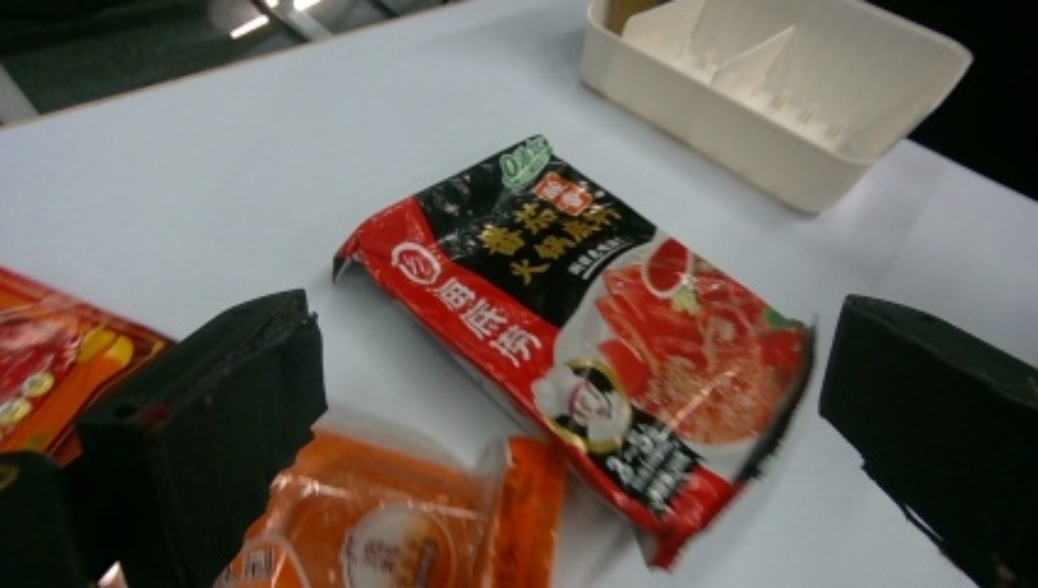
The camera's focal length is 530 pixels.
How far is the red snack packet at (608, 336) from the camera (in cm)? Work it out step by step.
Actual size ≈ 19.5 cm
Edges: (441, 183), (757, 472)
Apparent size = √((757 - 441)² + (472 - 183)²) = 428 px
Distance from the camera = focal length × actual size / apparent size = 530 × 19.5 / 428 = 24.1 cm
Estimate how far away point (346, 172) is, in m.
0.31
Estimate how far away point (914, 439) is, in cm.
7.1
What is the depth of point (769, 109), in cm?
44.0
